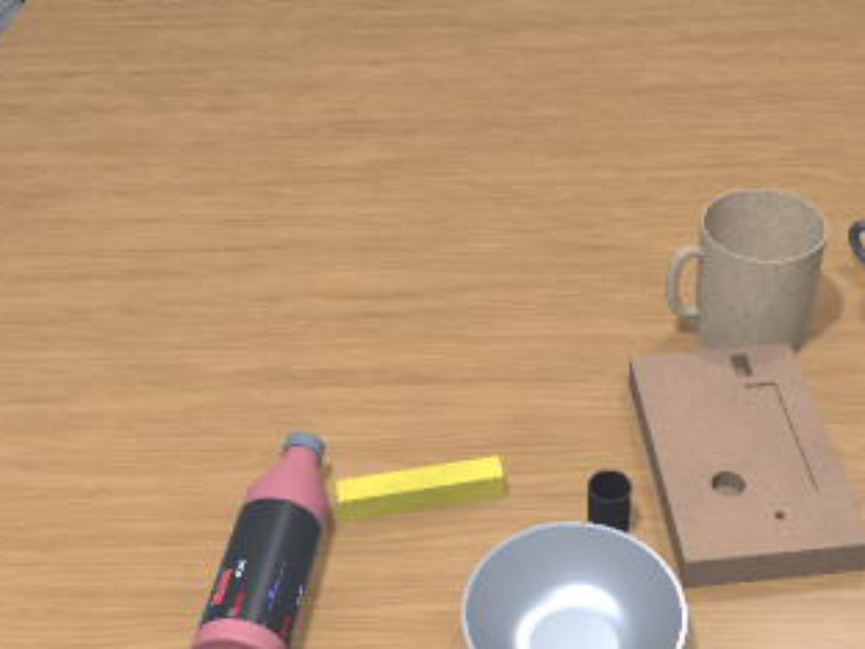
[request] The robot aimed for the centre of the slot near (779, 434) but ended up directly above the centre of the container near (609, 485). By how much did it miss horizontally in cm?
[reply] 14.3 cm
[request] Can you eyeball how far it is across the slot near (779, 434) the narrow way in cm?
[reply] 2.5 cm
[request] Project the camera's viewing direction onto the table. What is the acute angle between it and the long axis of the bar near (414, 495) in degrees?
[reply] 85°
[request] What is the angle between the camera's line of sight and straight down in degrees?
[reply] 49°
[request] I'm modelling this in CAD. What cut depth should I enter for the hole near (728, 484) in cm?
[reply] 1.6 cm
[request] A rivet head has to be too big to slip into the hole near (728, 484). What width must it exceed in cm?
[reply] 2.4 cm
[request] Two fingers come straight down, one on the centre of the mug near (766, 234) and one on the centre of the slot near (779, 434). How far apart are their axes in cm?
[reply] 15.4 cm
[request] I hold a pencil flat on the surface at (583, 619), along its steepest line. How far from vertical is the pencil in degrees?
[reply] 89°
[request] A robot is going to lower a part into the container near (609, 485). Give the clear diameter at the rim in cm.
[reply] 2.7 cm
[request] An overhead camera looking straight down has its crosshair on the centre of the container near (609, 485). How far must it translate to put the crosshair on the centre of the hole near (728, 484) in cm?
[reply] 8.6 cm
